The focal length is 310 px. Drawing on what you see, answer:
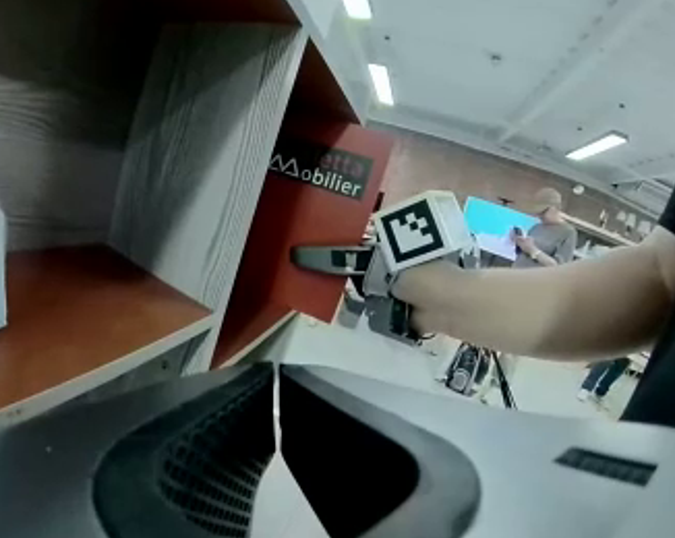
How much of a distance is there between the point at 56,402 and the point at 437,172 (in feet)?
16.114

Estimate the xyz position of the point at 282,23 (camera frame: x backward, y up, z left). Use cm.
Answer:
(-16.3, 16.0, 3.1)

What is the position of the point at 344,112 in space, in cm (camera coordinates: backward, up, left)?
(-36.2, 19.4, -1.4)

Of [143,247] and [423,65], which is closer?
[143,247]

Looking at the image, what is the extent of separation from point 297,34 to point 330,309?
1.055 ft

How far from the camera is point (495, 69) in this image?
2752 millimetres

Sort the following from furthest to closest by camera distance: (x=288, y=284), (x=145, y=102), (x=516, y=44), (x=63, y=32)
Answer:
(x=516, y=44) > (x=288, y=284) > (x=145, y=102) > (x=63, y=32)

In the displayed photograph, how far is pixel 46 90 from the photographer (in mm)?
127

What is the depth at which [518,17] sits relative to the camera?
1853 millimetres

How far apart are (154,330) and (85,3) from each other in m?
0.227

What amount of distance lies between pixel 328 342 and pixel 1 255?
2795 mm

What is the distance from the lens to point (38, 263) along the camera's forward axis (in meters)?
0.156

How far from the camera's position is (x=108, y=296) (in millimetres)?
168

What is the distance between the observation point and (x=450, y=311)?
1.102ft

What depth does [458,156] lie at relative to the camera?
4399 millimetres

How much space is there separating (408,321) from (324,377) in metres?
0.277

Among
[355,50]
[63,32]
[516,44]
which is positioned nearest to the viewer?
[63,32]

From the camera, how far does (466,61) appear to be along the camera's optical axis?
278.4cm

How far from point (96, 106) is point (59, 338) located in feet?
0.562

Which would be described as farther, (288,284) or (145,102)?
(288,284)

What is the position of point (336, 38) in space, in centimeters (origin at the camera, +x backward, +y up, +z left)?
(-296.7, 259.0, -7.8)

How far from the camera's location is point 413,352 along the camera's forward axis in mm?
3017

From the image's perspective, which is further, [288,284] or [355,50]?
[355,50]
